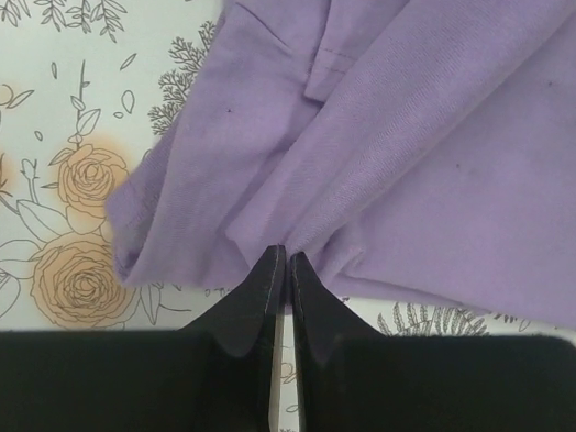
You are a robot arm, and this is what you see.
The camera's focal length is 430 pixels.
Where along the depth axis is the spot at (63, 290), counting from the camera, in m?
0.169 meters
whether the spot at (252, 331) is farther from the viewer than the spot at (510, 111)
No
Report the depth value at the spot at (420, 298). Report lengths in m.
0.204 meters
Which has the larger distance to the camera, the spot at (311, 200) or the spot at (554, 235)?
The spot at (554, 235)
